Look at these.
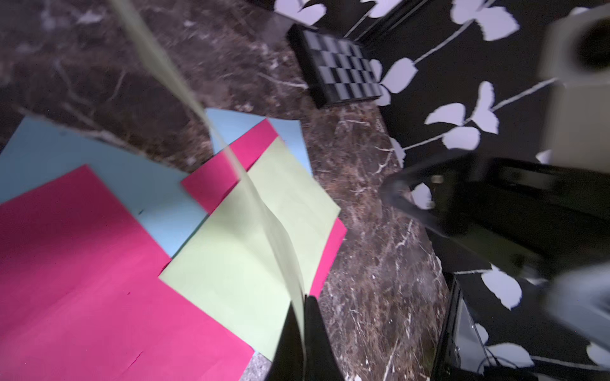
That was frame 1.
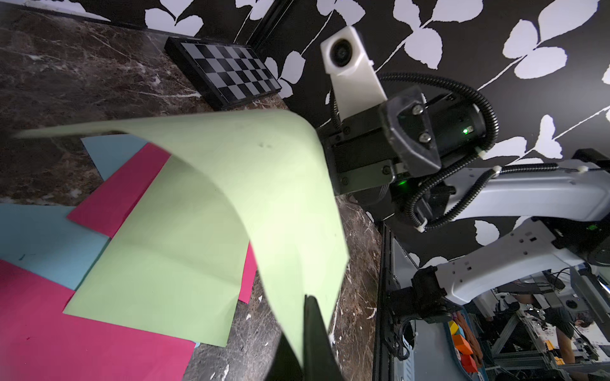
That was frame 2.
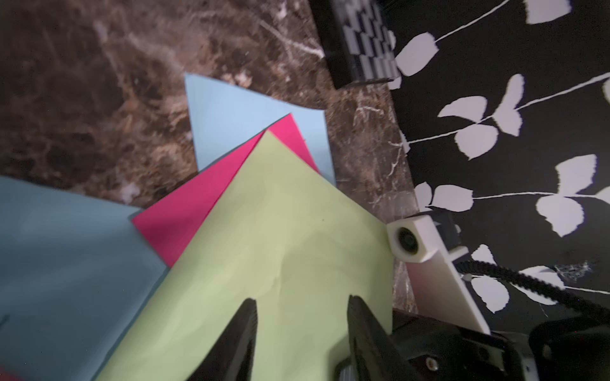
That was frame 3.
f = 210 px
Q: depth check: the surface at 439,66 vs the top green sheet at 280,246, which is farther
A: the surface at 439,66
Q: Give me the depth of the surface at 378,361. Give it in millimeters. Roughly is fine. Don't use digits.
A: sixty-one millimetres
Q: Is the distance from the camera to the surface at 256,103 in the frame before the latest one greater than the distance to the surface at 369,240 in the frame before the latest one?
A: no
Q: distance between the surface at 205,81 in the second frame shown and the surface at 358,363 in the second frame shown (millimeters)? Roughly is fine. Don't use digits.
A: five hundred fifty millimetres
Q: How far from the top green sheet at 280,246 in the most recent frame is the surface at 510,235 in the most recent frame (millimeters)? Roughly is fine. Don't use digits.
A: six hundred sixty-one millimetres
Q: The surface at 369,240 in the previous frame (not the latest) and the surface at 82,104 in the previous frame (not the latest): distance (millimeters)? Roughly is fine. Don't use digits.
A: six hundred forty-seven millimetres
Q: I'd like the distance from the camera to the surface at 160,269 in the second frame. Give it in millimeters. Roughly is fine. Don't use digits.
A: two hundred thirty-two millimetres
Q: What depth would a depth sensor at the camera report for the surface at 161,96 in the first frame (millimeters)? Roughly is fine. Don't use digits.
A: two hundred thirteen millimetres
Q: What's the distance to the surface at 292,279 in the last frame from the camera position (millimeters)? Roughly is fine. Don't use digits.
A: one hundred fifty-three millimetres
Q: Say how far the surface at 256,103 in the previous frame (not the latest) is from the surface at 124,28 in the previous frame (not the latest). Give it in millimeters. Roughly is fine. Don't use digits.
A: two hundred sixty-seven millimetres
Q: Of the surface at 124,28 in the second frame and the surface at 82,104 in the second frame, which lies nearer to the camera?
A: the surface at 82,104 in the second frame
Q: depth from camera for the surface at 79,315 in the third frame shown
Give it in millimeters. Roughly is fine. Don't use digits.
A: eighty-three millimetres
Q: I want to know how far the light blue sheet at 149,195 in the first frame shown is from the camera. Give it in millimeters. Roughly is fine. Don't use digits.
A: one hundred eighty-four millimetres
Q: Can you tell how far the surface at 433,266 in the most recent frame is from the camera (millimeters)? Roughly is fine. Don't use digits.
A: one hundred forty-two millimetres
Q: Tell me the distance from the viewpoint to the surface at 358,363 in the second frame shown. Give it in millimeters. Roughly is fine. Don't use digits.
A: three hundred seventy-four millimetres
